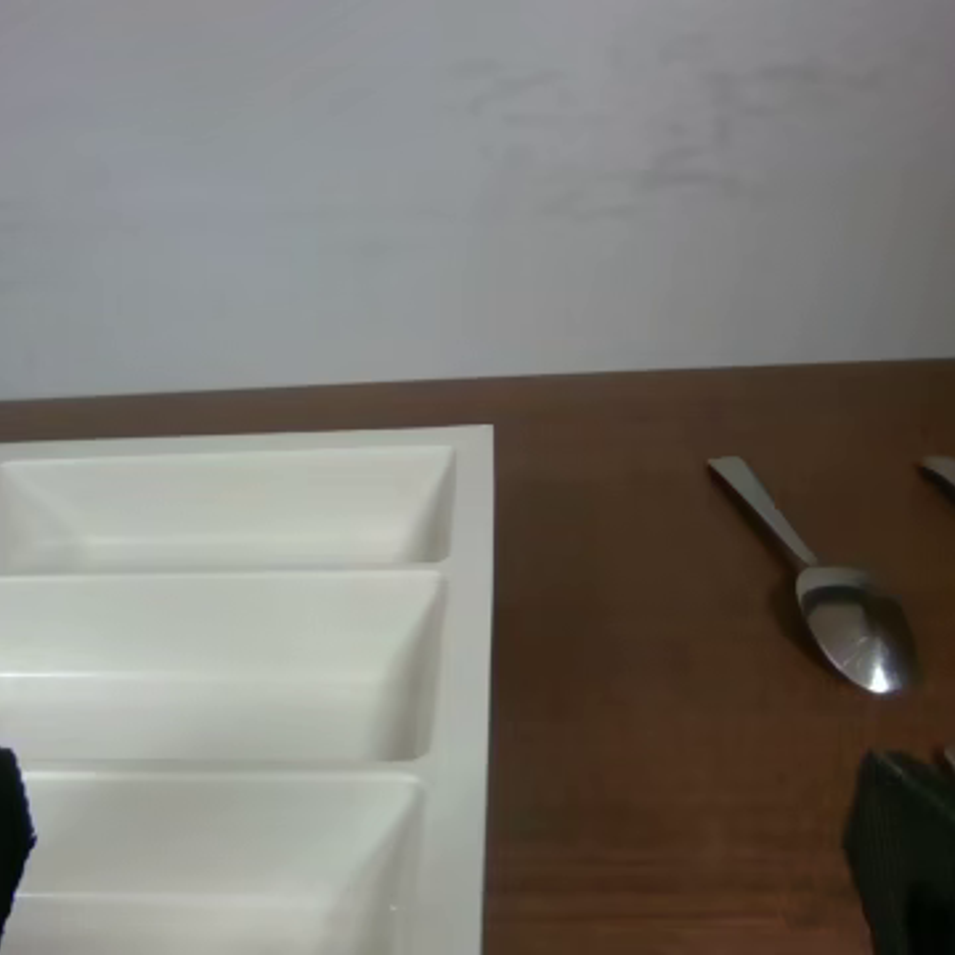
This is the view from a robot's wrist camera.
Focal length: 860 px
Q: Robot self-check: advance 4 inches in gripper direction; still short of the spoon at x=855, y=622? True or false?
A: true
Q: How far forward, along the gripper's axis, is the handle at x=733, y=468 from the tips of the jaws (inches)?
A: 14.4 inches
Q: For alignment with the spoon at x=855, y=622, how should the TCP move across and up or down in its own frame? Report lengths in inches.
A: right by 7.0 inches / down by 5.2 inches
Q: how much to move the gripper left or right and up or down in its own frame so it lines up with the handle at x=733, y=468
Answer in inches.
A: right by 6.6 inches / down by 4.9 inches
